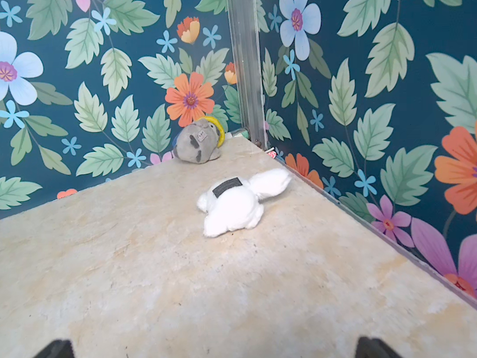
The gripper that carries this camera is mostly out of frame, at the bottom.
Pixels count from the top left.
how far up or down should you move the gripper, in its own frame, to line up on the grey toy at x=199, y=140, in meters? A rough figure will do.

In the end effector's frame, the vertical correction needed to align with the grey toy at x=199, y=140 is 0.06 meters down.

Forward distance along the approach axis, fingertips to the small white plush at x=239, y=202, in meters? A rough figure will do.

0.22 meters in the pointing direction.

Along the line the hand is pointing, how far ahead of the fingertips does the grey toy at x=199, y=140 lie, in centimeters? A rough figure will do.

38 centimeters ahead.

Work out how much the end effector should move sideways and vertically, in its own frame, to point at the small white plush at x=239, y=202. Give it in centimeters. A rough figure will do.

Aligning the claw with the small white plush at x=239, y=202 in the gripper's frame takes 3 centimeters to the right and 7 centimeters down.

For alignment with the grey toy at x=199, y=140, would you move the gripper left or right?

Left, I think.

